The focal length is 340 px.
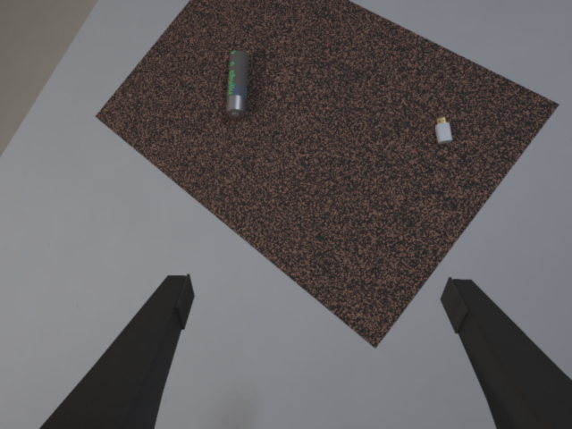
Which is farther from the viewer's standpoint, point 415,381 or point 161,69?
point 161,69

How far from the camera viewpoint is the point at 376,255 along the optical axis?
1.040 ft

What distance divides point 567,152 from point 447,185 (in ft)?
0.34

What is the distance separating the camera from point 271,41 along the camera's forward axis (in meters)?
0.39

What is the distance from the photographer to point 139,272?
363mm

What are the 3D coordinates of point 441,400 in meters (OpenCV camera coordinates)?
(0.130, 0.155, 0.283)

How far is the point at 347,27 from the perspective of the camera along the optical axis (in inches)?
14.63

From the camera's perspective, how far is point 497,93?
32.4cm

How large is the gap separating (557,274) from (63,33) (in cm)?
188.4

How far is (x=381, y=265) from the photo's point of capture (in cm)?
31.4

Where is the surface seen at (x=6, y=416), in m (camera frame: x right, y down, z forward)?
(-0.296, 0.214, 0.361)

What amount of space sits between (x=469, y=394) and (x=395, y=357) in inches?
2.46

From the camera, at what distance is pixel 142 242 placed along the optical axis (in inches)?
14.55

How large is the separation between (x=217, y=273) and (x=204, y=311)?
0.04 meters

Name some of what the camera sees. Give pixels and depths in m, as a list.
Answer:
- battery [237,84]: 0.361 m
- plug [443,131]: 0.320 m

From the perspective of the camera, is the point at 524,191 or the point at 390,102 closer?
the point at 524,191

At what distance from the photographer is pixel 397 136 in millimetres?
336

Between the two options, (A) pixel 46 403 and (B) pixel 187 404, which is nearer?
(B) pixel 187 404
